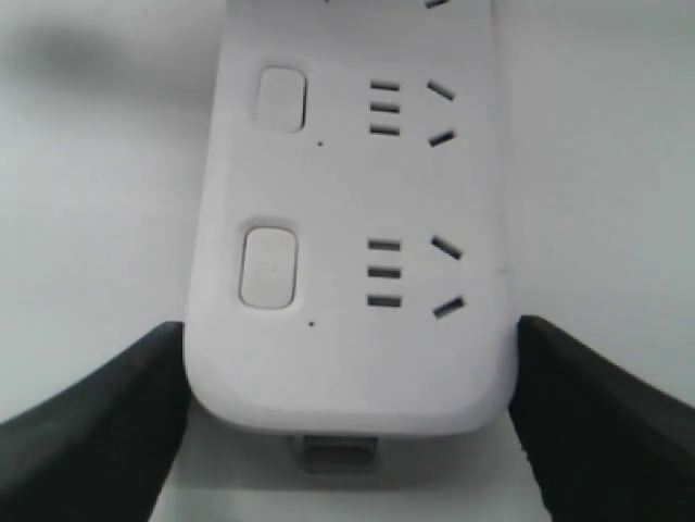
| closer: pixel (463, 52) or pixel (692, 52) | pixel (463, 52) |
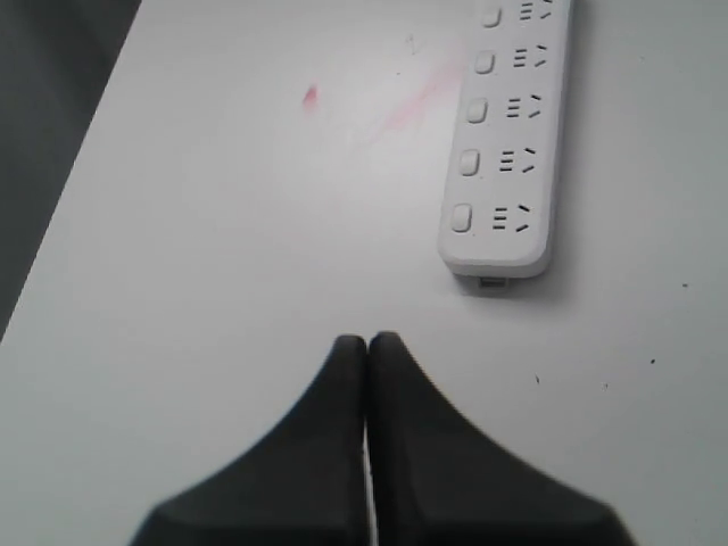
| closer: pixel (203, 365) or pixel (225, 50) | pixel (203, 365) |
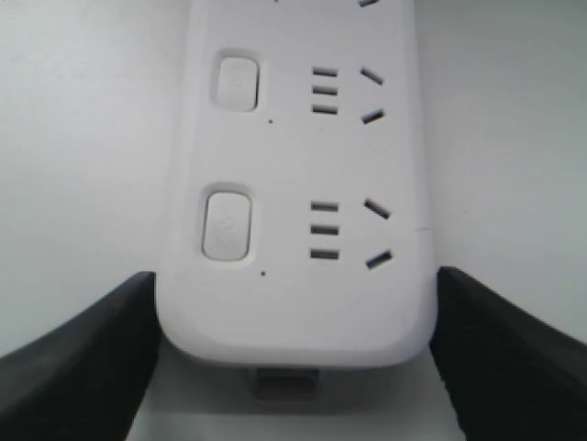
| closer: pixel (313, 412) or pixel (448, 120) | pixel (313, 412) |
